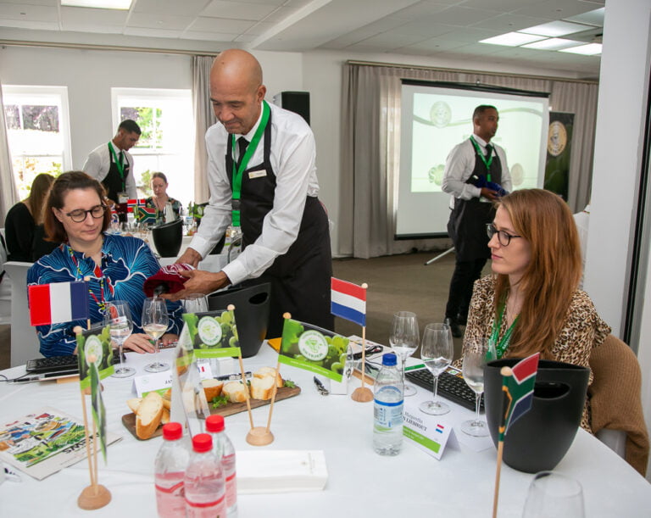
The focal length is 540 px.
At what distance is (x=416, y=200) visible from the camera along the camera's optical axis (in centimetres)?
792

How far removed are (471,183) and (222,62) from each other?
9.99ft

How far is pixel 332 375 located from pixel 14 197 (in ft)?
21.2

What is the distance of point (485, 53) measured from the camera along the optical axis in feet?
24.5

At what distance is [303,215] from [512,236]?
966mm

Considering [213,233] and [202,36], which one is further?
[202,36]

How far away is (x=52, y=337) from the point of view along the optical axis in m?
1.85

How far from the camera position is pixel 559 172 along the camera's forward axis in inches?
356

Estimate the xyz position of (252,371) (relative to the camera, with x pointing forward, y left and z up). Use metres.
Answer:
(1.54, 0.21, -0.32)

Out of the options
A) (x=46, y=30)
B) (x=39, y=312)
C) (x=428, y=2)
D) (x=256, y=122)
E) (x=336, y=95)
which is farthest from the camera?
(x=336, y=95)

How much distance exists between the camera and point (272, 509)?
94 cm

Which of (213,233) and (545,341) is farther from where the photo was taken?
(213,233)

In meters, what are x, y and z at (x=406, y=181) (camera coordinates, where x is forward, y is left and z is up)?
(7.78, -1.17, 1.12)

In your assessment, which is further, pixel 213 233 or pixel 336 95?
pixel 336 95

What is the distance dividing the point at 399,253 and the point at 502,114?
2.59 metres

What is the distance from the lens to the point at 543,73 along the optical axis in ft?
28.3

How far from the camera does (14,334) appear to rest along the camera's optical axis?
7.52 ft

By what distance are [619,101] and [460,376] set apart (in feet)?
5.15

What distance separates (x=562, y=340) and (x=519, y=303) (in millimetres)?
209

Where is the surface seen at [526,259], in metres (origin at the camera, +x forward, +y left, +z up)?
(1.60, -0.60, 0.00)

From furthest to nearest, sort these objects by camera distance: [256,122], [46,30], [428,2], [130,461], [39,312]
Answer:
[46,30]
[428,2]
[256,122]
[39,312]
[130,461]

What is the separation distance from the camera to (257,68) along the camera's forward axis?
199 centimetres

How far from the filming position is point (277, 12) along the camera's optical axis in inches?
211
